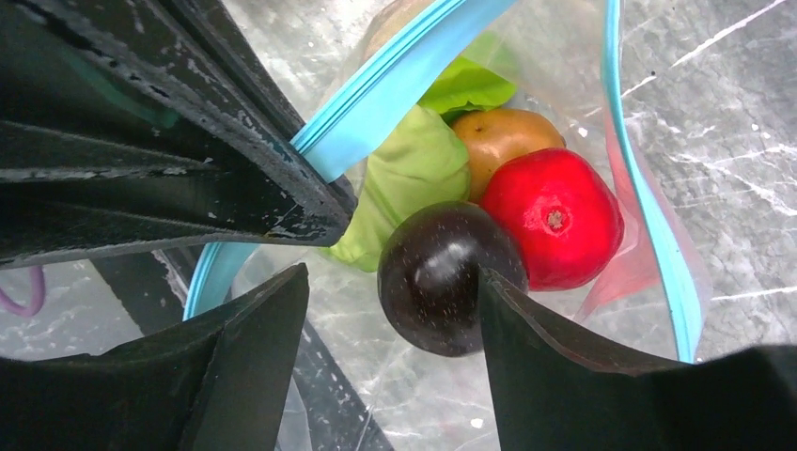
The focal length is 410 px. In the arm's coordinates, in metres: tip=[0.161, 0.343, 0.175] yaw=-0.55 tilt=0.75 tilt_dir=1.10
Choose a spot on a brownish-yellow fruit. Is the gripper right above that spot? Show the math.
Brownish-yellow fruit: pixel (502, 133)
Where the gripper would land: (393, 267)
Error right in the picture ≈ 0.054 m
Error up in the picture ≈ 0.060 m
Picture right, in the arm's axes = (cos(yaw), sin(yaw)) = (cos(-0.55), sin(-0.55)) = (0.853, -0.523)
Picture up, in the arm's axes = (-sin(yaw), cos(yaw)) = (0.523, 0.853)
Move = error right · picture right + error up · picture up = 0.054 · (0.853, -0.523) + 0.060 · (0.523, 0.853) = (0.077, 0.023) m
Target = tip + move = (0.161, 0.343) + (0.077, 0.023) = (0.238, 0.366) m
Length of the move = √(0.077² + 0.023²) = 0.080 m
Lined up (within 0.02 m)? 0.080 ≥ 0.02, so no
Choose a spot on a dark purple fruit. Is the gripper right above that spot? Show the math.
Dark purple fruit: pixel (449, 240)
Where the gripper would land: (393, 267)
Error right in the picture ≈ 0.022 m
Error up in the picture ≈ 0.012 m
Picture right, in the arm's axes = (cos(yaw), sin(yaw)) = (cos(-0.55), sin(-0.55)) = (0.853, -0.523)
Picture up, in the arm's axes = (-sin(yaw), cos(yaw)) = (0.523, 0.853)
Move = error right · picture right + error up · picture up = 0.022 · (0.853, -0.523) + 0.012 · (0.523, 0.853) = (0.025, -0.001) m
Target = tip + move = (0.161, 0.343) + (0.025, -0.001) = (0.186, 0.342) m
Length of the move = √(0.025² + (-0.001)²) = 0.025 m
Lined up (within 0.02 m)? 0.025 ≥ 0.02, so no
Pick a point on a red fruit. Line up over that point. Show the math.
Red fruit: pixel (549, 199)
Where the gripper would land: (393, 267)
Error right in the picture ≈ 0.067 m
Error up in the picture ≈ 0.026 m
Picture right, in the arm's axes = (cos(yaw), sin(yaw)) = (cos(-0.55), sin(-0.55)) = (0.853, -0.523)
Picture up, in the arm's axes = (-sin(yaw), cos(yaw)) = (0.523, 0.853)
Move = error right · picture right + error up · picture up = 0.067 · (0.853, -0.523) + 0.026 · (0.523, 0.853) = (0.071, -0.013) m
Target = tip + move = (0.161, 0.343) + (0.071, -0.013) = (0.232, 0.330) m
Length of the move = √(0.071² + (-0.013)²) = 0.072 m
Lined up already (within 0.02 m)? 0.072 ≥ 0.02, so no
